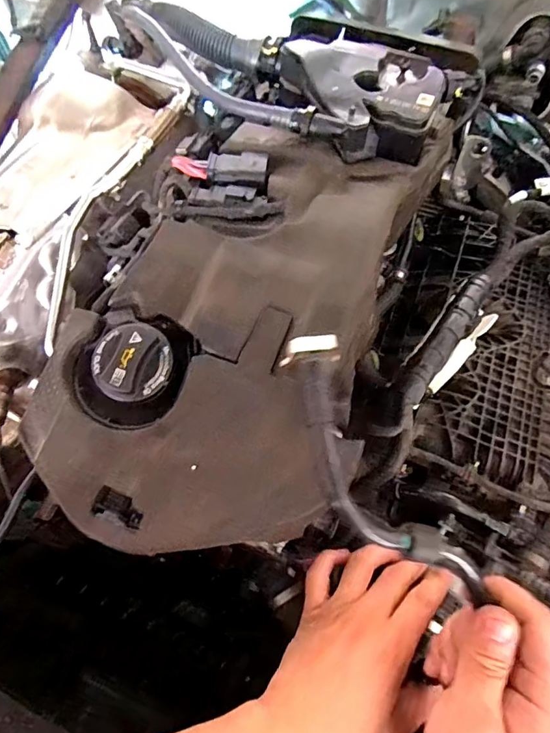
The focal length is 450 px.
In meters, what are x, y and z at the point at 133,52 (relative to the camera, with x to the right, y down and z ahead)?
(-0.161, -0.357, 0.499)

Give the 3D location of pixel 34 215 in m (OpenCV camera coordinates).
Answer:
(-0.210, -0.132, 0.384)

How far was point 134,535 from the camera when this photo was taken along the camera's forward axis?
0.29 metres

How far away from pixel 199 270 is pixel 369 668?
0.29m

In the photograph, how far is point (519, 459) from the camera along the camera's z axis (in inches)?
15.54

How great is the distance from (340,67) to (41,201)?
0.29m

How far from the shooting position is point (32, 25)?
1.610 ft

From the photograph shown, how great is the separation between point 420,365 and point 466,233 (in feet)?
0.85

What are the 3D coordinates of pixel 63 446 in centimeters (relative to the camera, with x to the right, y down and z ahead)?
(-14.5, 5.5, 30.3)

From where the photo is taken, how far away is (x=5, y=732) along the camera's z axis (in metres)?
0.32

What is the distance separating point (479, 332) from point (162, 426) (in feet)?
0.88

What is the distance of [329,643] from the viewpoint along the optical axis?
0.949 ft

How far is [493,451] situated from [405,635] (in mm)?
184

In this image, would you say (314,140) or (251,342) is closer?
(251,342)

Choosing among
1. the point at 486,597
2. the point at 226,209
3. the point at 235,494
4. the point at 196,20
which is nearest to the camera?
the point at 486,597

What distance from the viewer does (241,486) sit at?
0.949 ft

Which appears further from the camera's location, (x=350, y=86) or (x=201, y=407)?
(x=350, y=86)

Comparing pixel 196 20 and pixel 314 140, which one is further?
pixel 196 20

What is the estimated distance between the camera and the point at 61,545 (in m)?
0.48

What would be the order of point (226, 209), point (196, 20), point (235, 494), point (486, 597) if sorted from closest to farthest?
1. point (486, 597)
2. point (235, 494)
3. point (226, 209)
4. point (196, 20)

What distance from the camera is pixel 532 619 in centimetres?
23.5

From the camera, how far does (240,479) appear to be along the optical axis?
291 millimetres

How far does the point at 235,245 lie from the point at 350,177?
0.12 metres
